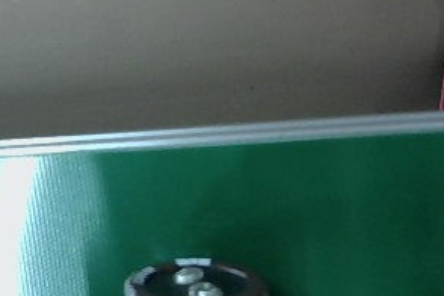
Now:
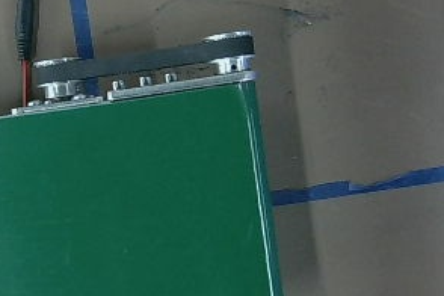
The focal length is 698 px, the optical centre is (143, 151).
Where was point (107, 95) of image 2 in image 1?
out of view
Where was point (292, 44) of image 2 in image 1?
out of view
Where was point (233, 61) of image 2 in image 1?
out of view
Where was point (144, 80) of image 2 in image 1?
out of view
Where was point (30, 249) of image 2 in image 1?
out of view
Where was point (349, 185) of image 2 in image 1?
out of view
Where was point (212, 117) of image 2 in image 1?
out of view
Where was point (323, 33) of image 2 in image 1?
out of view
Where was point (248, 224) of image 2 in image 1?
out of view
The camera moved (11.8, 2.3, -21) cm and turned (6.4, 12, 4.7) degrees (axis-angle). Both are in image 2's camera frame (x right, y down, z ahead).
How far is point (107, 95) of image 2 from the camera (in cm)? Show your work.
Same point in image 1: out of view, so can't triangulate
Estimated depth ≈ 37.8 cm
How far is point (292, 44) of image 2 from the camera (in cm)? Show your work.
Same point in image 1: out of view, so can't triangulate
Estimated depth ≈ 44.2 cm
